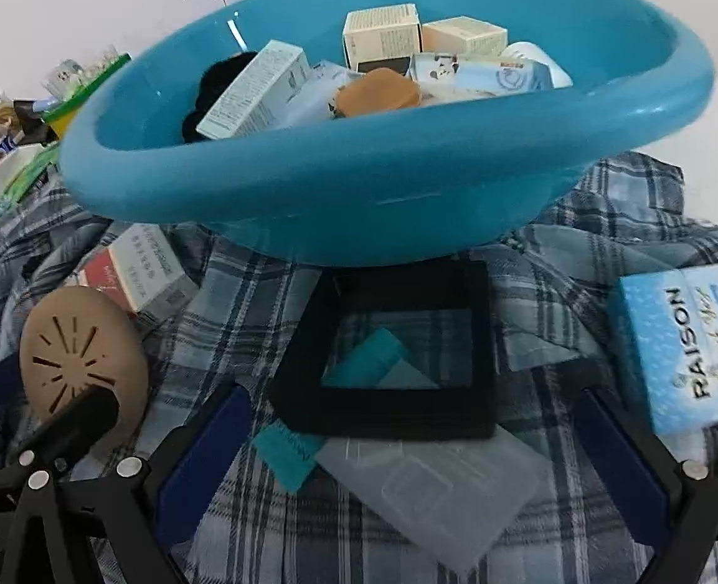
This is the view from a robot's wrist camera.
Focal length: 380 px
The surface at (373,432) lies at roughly 0.112 meters from the camera.
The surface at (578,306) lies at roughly 0.131 meters from the camera.
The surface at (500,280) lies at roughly 0.144 meters from the camera.
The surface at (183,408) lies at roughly 0.160 meters from the camera.
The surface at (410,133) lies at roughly 0.063 meters from the camera.
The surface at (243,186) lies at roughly 0.069 meters from the camera.
